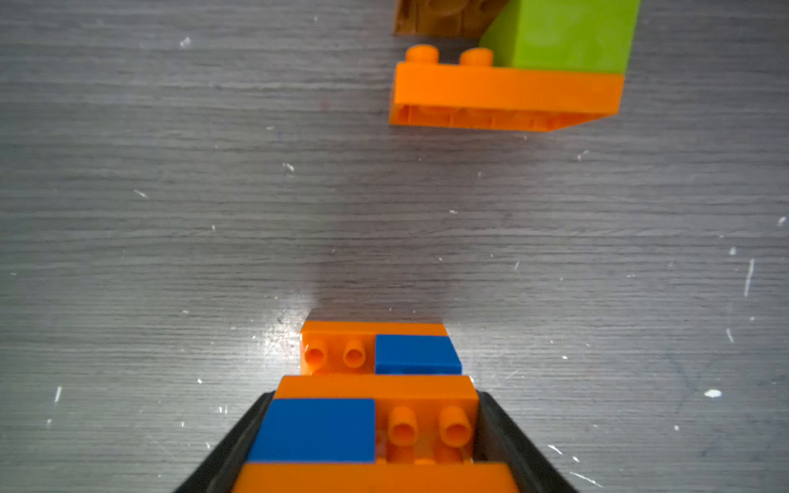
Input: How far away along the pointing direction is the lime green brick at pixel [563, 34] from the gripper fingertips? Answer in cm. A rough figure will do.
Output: Roughly 3cm
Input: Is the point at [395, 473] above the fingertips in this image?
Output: No
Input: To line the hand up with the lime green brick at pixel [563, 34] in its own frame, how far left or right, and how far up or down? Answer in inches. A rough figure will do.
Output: 2in right / 4in up
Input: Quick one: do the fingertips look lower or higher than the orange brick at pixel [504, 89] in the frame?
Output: Lower
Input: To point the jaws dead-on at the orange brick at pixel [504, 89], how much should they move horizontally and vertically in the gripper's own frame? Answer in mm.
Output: 33mm right / 90mm up
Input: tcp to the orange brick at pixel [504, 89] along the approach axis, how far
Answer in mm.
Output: Roughly 24mm
